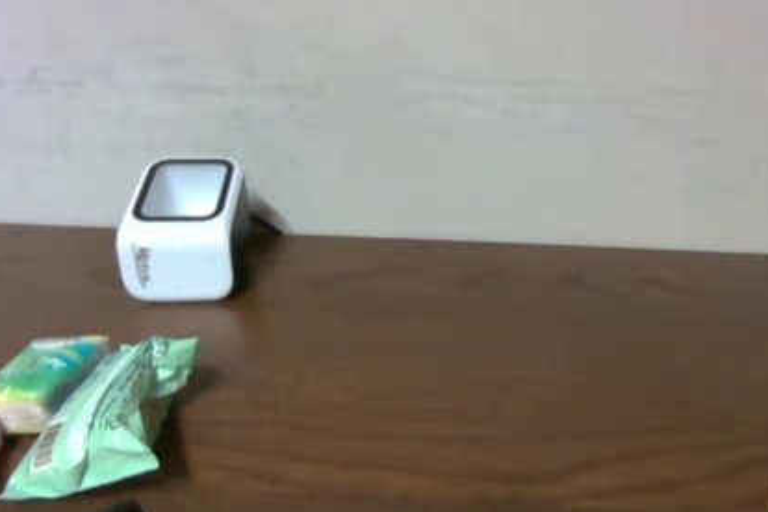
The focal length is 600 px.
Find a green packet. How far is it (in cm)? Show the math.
Position in the image: (91, 448)
Edge pixels: (63, 496), (185, 340)
Size in pixels = sqrt((185 - 63)^2 + (496 - 340)^2) = 198 px
True size ≈ 10.6 cm
Depth = focal length * true size / size in pixels = 600 * 10.6 / 198 = 32.1 cm
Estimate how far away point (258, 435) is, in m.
0.357
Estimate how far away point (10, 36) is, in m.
0.536
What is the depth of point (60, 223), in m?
0.627
